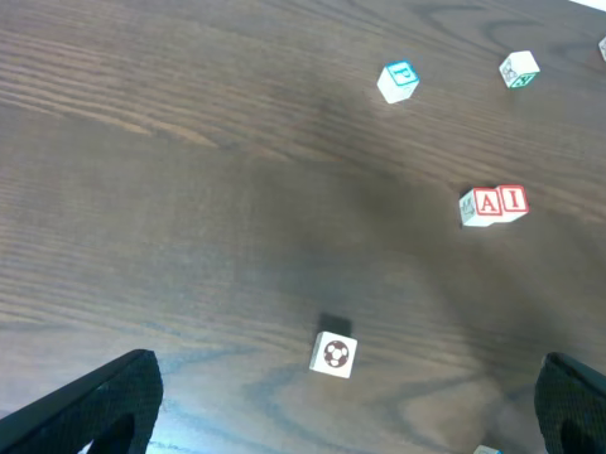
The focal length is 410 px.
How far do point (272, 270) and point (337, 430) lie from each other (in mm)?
147

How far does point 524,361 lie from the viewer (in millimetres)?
375

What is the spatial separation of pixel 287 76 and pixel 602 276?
1.339 feet

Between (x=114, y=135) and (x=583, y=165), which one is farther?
(x=583, y=165)

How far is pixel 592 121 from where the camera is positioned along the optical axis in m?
0.484

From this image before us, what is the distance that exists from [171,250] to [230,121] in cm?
14.1

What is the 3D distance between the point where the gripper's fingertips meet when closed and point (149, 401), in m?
0.044

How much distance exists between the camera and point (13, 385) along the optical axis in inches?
12.78

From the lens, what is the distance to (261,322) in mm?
360

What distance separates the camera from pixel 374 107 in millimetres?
446

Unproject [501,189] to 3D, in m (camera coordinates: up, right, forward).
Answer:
(0.038, 0.202, 0.397)

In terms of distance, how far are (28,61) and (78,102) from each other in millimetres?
64

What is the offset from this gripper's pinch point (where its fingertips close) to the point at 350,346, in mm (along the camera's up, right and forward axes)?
(-63, 30, 237)

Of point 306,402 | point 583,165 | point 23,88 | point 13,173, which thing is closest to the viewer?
point 306,402

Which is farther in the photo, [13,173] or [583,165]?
[583,165]

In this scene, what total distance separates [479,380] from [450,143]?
0.250 meters

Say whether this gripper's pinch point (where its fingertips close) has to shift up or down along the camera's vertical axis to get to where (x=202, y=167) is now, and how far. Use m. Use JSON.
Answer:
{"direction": "up", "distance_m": 0.090}

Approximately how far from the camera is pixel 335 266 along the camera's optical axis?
38.3 centimetres

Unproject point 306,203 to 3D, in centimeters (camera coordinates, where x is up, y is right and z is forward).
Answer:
(2.3, 0.4, 40.0)

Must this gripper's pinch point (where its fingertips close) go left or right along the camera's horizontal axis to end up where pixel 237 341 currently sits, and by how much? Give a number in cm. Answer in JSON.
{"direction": "left", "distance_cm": 6.3}

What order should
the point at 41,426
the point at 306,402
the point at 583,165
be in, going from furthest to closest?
the point at 583,165 → the point at 306,402 → the point at 41,426

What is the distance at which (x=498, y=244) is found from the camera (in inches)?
16.22

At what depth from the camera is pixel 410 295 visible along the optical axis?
383mm

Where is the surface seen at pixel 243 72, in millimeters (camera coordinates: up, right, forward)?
(162, -62, 439)

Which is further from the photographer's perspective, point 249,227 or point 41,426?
point 249,227

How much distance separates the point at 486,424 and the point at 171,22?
0.508 metres

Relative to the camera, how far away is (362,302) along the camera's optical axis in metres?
0.376
